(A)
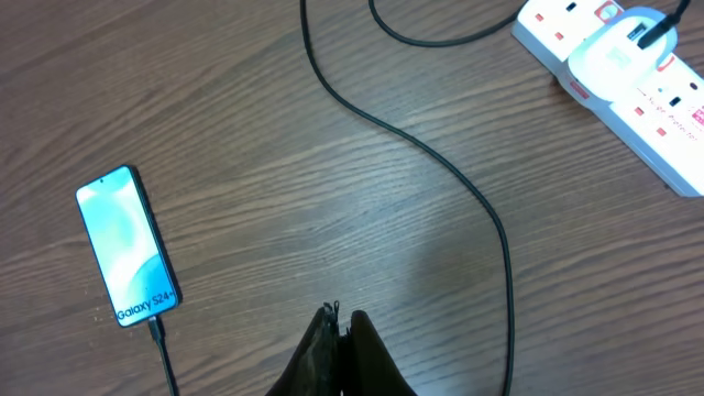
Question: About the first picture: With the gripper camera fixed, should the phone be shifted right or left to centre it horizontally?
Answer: right

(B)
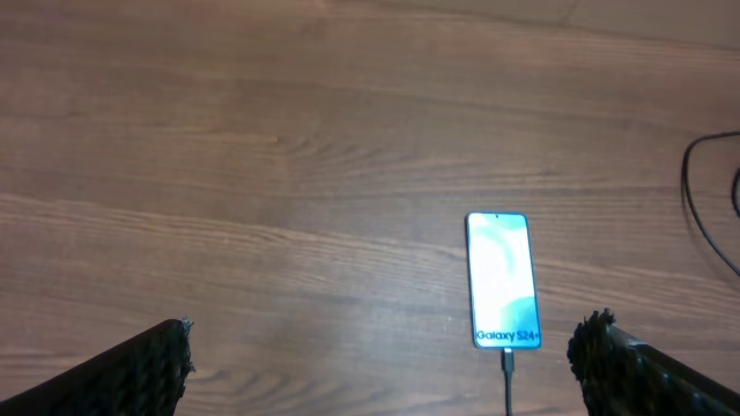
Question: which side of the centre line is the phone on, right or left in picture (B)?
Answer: right

